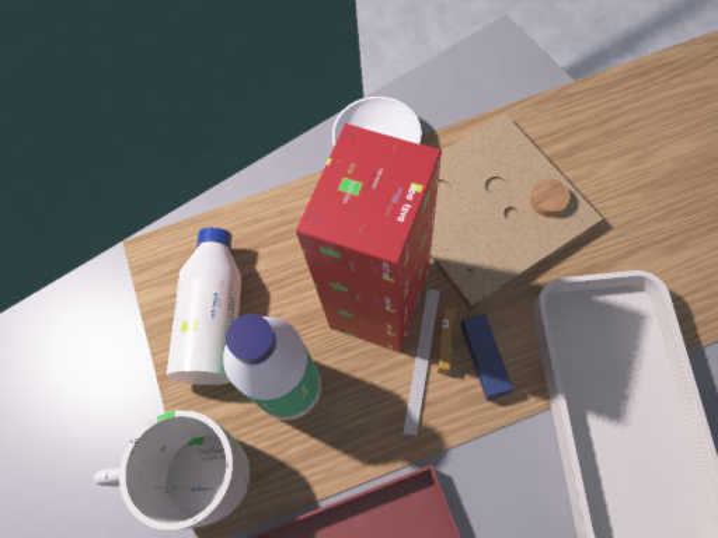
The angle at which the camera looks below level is 67°.
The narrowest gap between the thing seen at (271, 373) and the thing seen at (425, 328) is 7 cm.
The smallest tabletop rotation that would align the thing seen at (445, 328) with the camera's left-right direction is 83°.
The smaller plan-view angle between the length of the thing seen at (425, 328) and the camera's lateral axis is 79°.
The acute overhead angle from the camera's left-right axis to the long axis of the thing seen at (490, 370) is 75°.
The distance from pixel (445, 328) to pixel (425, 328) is 2 cm.
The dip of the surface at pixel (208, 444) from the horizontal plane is 1°.
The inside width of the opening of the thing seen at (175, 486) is 7 cm.
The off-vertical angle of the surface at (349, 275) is 0°.
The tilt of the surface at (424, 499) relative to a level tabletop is 0°.
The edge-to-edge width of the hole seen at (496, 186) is 2 cm.
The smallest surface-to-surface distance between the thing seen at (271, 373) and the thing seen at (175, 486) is 3 cm.
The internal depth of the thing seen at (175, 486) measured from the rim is 7 cm.
